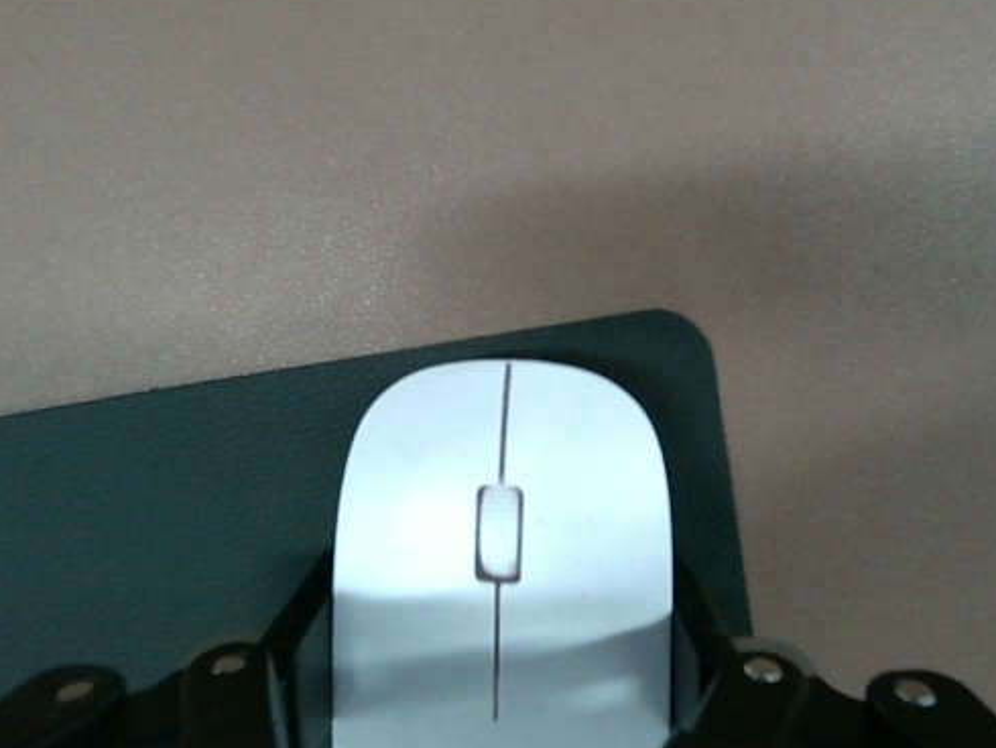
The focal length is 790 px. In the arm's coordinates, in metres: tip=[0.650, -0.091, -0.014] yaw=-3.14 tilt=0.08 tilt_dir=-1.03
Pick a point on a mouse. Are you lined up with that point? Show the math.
Mouse: at (505, 564)
Going straight down, the gripper lands at: (505, 617)
Offset right in the image ≈ 0.004 m
Offset up in the image ≈ 0.023 m
Image right, in the arm's axes = (cos(yaw), sin(yaw)) = (cos(-3.14), sin(-3.14)) = (-1.000, -0.002)
Image up, in the arm's axes = (-sin(yaw), cos(yaw)) = (0.002, -1.000)
Move = offset right × image right + offset up × image up = 0.004 × (-1.000, -0.002) + 0.023 × (0.002, -1.000) = (-0.004, -0.023) m
New position = tip + move = (0.650, -0.091) + (-0.004, -0.023) = (0.646, -0.114) m
Distance to move = √((-0.004)² + (-0.023)²) = 0.023 m
Lined up (within 0.02 m)? 0.023 ≥ 0.02, so no
